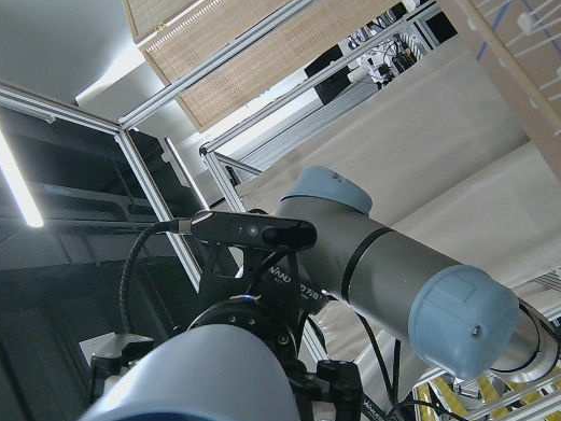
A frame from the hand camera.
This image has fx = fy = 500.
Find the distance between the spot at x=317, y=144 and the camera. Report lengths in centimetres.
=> 180.7 centimetres
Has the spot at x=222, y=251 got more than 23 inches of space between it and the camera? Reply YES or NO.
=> NO
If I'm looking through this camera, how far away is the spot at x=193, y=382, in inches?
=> 6.7 inches
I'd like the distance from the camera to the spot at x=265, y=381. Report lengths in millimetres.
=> 195 millimetres
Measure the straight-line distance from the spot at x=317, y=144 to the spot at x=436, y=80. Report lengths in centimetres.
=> 46.8 centimetres
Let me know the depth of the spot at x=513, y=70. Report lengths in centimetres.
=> 57.4 centimetres
